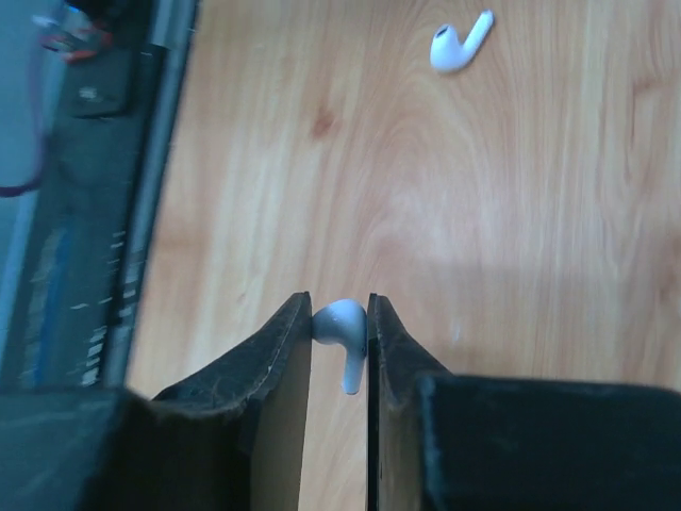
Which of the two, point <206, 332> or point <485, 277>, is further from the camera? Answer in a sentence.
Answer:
When point <206, 332> and point <485, 277> are compared by camera distance, the farther is point <206, 332>.
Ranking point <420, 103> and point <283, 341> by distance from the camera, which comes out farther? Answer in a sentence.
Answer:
Out of point <420, 103> and point <283, 341>, the one further from the camera is point <420, 103>.
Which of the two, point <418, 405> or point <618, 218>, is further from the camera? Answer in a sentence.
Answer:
Of point <418, 405> and point <618, 218>, the more remote from the camera is point <618, 218>.
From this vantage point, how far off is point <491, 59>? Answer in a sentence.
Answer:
The distance between the lens and point <491, 59> is 19.5 centimetres.
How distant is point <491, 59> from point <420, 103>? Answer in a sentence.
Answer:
The distance separating point <420, 103> and point <491, 59> is roughly 3.5 centimetres.
